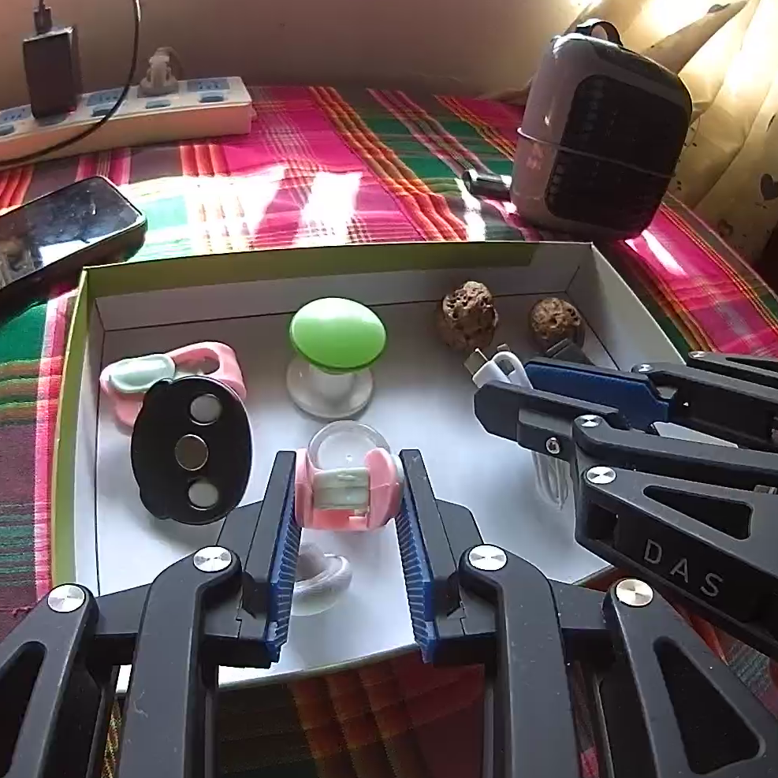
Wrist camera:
distance camera to the white power strip at 212,106	12 in
distance camera to the green-topped knob at 339,334	6 in
